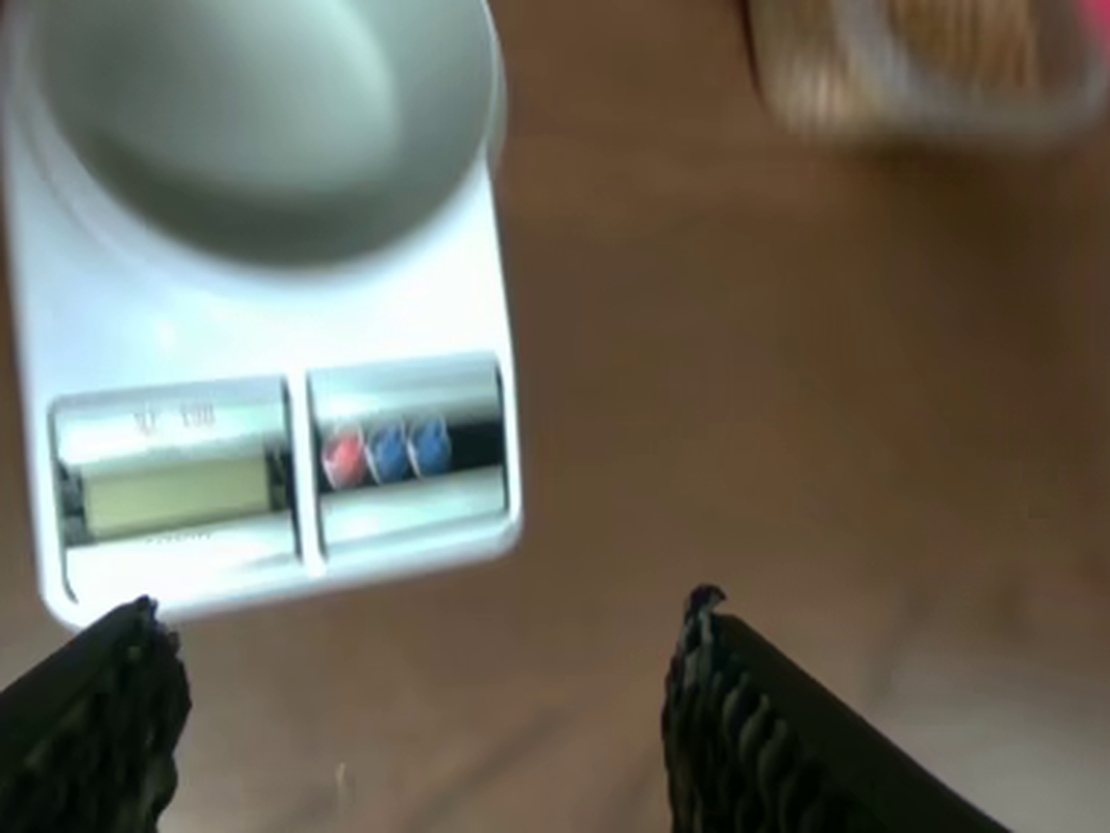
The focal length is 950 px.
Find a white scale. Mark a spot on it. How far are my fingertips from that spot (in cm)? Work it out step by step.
Where the fingertips would meet: pixel (424, 668), depth ≈ 9.5 cm
White scale: pixel (272, 403), depth ≈ 28.2 cm
Forward = object depth - fingertip depth = 28.2 - 9.5 = 18.7 cm
Right of the fingertips ≈ -4.7 cm
Down from the fingertips ≈ -1.3 cm
Straight-line distance = sqrt(forward^2 + right^2 + down^2) = sqrt(18.7^2 + (-4.7)^2 + (-1.3)^2) = 19.3 cm
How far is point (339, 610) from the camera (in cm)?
30.5
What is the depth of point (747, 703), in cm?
8.1
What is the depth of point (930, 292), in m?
0.450
